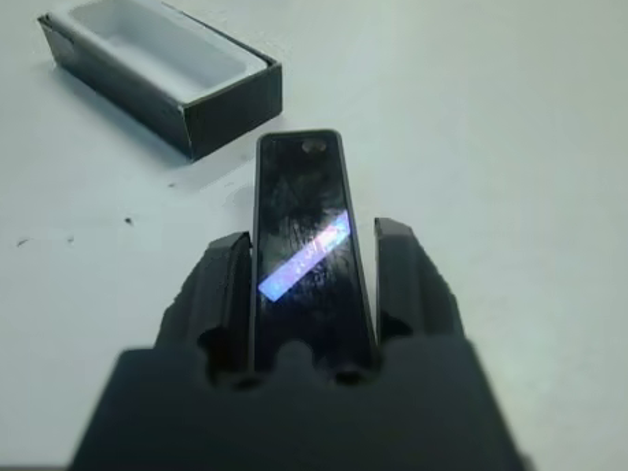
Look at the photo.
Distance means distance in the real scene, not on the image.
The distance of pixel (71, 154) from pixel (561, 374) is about 0.22 m.
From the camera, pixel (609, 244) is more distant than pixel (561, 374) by 0.04 m.
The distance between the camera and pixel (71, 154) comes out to 0.19 m.
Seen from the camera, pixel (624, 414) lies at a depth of 0.13 m.
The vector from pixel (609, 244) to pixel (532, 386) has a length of 0.08 m.
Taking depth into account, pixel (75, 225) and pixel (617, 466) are 0.20 m apart.
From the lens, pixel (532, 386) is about 0.13 m away.
